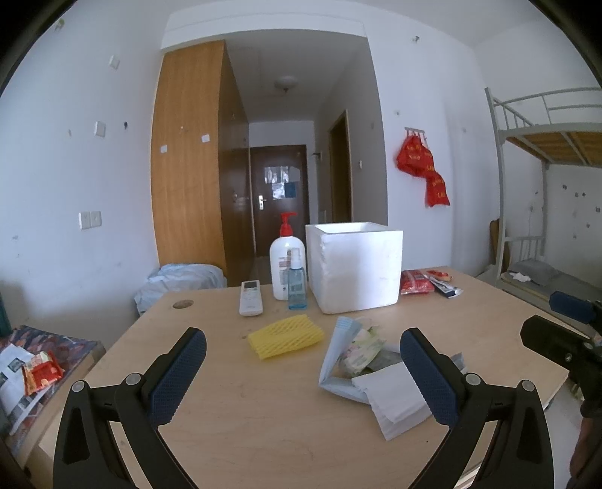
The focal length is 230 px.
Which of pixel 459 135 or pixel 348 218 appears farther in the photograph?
pixel 348 218

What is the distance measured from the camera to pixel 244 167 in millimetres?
3054

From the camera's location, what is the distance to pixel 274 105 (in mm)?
2948

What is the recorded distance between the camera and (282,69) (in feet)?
6.293

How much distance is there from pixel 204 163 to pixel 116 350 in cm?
154.3

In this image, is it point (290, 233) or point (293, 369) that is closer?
point (293, 369)

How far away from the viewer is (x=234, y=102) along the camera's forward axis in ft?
6.785

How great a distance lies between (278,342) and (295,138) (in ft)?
13.685

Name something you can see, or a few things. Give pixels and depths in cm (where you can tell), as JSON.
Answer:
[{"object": "white foam box", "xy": [356, 267], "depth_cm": 42.7}, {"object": "yellow foam net sleeve", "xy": [285, 336]}, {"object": "light wooden table", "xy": [233, 413], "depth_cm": 21.5}]

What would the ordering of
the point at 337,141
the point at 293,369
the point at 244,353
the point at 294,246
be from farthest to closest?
the point at 337,141, the point at 294,246, the point at 244,353, the point at 293,369

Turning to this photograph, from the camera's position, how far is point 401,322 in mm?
393

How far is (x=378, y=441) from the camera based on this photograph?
0.168 meters

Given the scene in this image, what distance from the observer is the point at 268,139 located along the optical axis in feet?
12.220

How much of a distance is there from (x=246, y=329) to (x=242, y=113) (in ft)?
10.932

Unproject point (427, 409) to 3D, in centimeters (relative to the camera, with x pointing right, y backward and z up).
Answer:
(13.1, -17.9, -15.4)

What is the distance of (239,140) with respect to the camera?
2.536m

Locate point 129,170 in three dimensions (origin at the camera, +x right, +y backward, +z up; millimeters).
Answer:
(-1156, -1141, 613)

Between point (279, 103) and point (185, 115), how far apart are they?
2.022 meters
